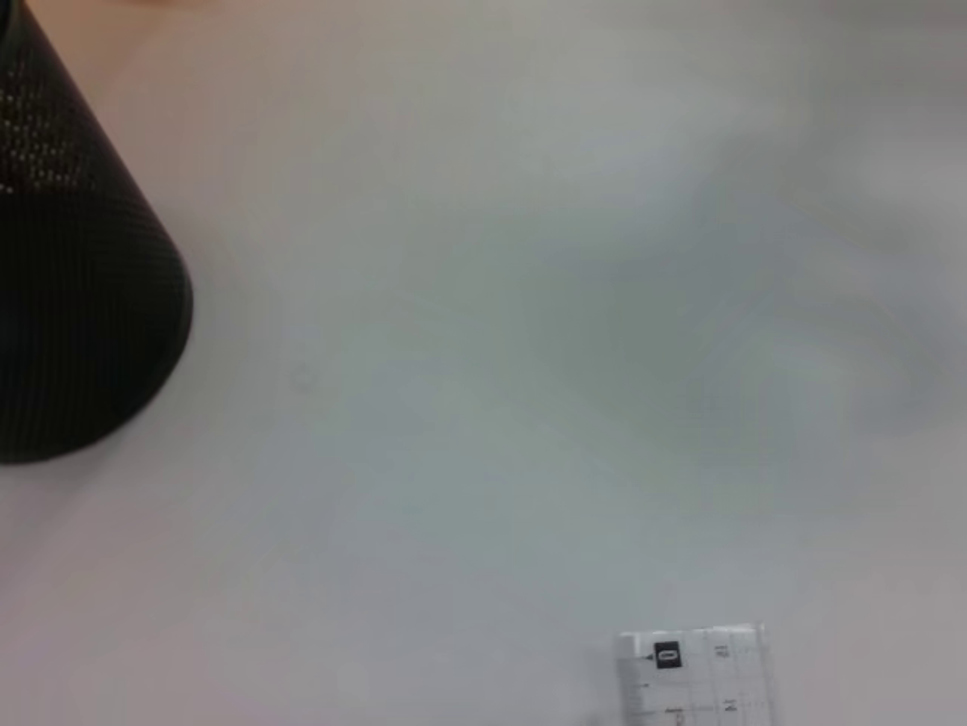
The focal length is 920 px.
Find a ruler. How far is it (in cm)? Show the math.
Location: (706, 676)
Opposite edges: (621, 683), (771, 674)
Size in pixels = sqrt((771 - 621)^2 + (683 - 674)^2) = 150 px
Physical size ≈ 3.2 cm
Depth = focal length * physical size / size in pixels = 920 * 3.2 / 150 = 19.6 cm
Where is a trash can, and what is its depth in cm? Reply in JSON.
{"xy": [95, 286], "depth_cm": 19.9}
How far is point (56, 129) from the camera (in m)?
0.173
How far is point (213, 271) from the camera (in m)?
0.251
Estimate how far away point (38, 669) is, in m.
0.208
